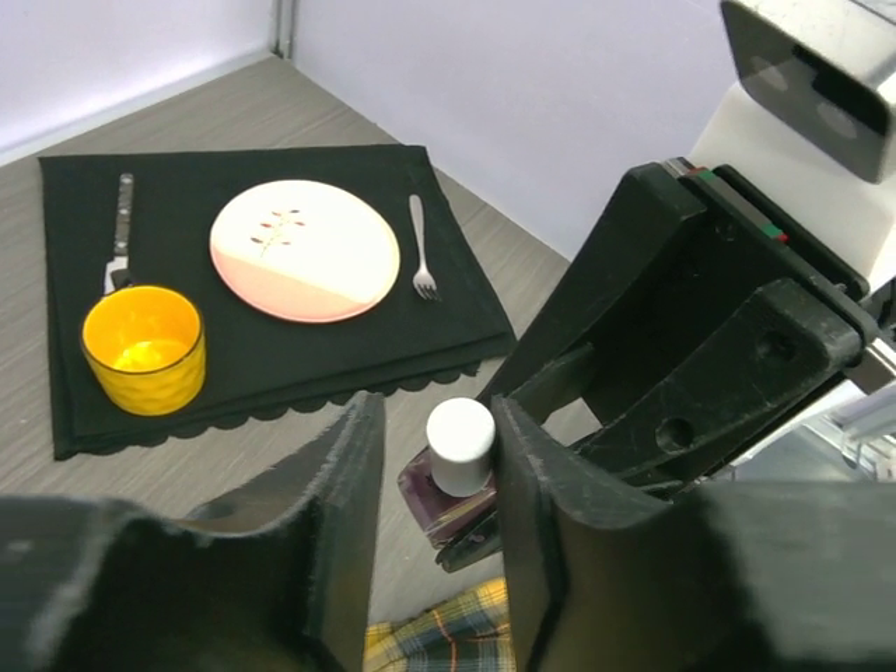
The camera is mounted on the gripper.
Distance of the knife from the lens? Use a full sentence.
In camera coordinates, the knife has a depth of 54.8 cm.
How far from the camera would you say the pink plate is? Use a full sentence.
The range from the camera to the pink plate is 62.8 cm.
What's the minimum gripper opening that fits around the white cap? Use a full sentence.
A grasp on the white cap requires a jaw opening of about 1.3 cm.
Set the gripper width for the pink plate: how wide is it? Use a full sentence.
The span of the pink plate from edge to edge is 20.7 cm.
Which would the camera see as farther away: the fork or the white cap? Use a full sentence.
Of the fork and the white cap, the one sitting further away is the fork.
